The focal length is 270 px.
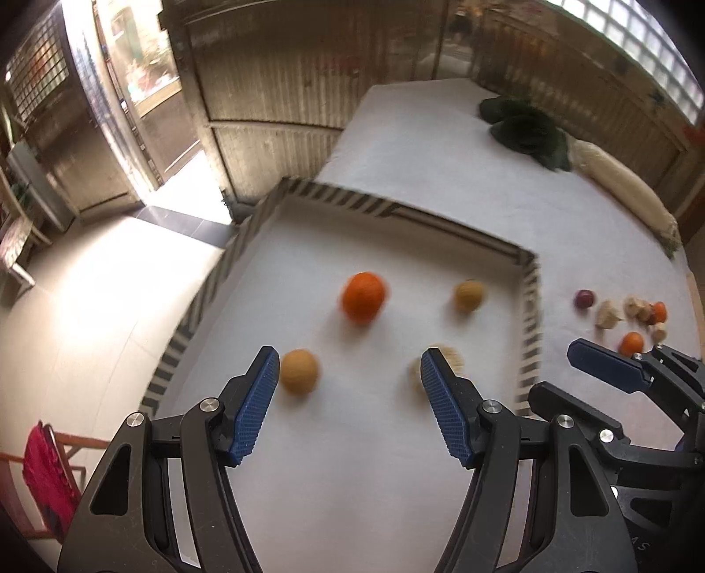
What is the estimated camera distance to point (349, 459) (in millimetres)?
144

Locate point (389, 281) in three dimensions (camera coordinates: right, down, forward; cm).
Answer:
(3.0, -0.4, 20.4)

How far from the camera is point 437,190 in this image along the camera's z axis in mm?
260

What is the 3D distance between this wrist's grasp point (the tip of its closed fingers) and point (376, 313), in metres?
0.048

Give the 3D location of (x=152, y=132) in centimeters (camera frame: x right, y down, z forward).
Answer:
(-124.5, -98.4, 116.5)

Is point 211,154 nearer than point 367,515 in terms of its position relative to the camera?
No

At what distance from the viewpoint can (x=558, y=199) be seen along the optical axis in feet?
0.888

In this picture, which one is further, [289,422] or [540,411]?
[289,422]

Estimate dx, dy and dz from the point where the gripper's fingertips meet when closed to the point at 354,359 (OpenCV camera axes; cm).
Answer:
(0.4, 1.3, 4.5)

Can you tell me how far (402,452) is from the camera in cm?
14.6

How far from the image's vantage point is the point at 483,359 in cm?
17.5

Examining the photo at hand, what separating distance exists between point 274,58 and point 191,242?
1011 millimetres

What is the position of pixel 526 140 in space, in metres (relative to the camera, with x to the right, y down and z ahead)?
(0.281, -0.233, 0.315)

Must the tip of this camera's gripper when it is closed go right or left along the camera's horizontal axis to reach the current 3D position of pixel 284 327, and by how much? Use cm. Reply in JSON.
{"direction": "left", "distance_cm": 4.5}

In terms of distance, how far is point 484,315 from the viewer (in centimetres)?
19.1

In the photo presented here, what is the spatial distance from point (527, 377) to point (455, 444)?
11.0 centimetres

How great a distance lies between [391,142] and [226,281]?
257 mm

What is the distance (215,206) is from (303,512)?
152.6 centimetres

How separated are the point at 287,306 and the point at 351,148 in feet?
0.742

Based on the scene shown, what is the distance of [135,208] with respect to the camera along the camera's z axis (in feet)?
4.470

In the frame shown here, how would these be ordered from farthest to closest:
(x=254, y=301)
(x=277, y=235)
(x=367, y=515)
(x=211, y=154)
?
1. (x=211, y=154)
2. (x=277, y=235)
3. (x=254, y=301)
4. (x=367, y=515)

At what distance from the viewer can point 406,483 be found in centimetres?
13.5

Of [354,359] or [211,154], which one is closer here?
[354,359]

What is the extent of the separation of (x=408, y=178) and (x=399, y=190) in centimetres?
2.3

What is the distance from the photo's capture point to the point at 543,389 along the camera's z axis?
96 mm

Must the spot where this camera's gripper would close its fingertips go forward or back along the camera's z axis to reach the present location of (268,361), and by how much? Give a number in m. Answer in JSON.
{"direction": "back", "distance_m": 0.025}

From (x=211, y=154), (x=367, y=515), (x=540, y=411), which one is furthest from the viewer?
(x=211, y=154)
